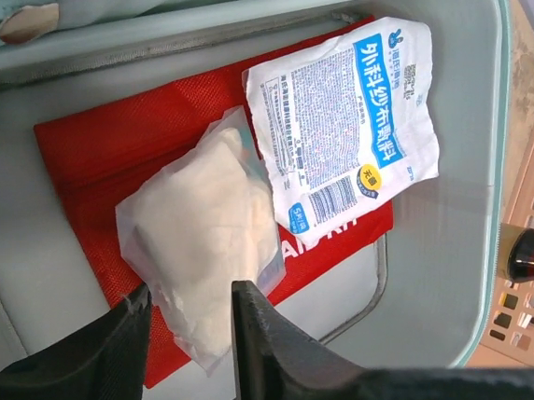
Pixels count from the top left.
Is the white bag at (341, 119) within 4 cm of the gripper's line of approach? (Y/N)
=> N
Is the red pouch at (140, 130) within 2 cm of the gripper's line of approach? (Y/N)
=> N
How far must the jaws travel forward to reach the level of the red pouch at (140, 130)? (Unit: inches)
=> 2.3 in
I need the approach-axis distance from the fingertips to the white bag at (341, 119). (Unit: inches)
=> 3.3 in
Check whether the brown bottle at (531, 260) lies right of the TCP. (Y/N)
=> Y
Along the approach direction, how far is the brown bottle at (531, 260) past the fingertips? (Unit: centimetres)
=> 9.7 cm
